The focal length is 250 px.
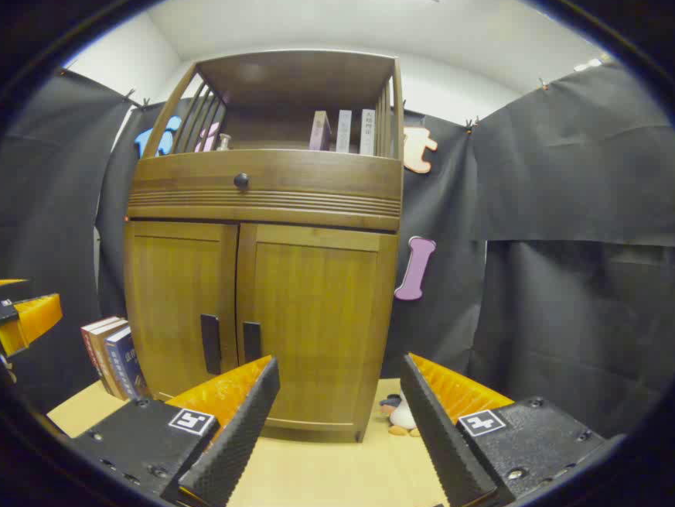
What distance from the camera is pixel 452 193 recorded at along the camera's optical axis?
41.87 inches

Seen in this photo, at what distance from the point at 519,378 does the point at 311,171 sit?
1.01m

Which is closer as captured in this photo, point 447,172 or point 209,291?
point 209,291

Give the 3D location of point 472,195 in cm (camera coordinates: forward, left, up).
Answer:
(107.3, -67.4, 33.7)

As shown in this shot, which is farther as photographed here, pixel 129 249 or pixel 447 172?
pixel 447 172

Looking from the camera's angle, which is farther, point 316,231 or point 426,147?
point 426,147

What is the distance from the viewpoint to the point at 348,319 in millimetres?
422

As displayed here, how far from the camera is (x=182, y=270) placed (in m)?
0.41

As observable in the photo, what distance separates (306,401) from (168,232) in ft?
1.57

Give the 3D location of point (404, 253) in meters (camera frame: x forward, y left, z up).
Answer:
(1.016, -0.285, 0.001)

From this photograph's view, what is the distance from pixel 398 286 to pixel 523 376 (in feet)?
2.23

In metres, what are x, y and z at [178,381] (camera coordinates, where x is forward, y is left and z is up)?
(0.411, 0.373, -0.333)

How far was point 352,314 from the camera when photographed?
1.383 feet

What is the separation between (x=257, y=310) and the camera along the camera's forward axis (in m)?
0.41

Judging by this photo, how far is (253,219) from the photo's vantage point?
41.3cm

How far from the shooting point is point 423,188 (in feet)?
3.42

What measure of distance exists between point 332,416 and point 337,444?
157 mm

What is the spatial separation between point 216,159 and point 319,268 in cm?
31.4

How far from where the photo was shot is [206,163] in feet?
1.33

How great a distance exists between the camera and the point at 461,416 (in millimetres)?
73

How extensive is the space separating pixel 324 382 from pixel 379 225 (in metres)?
0.36
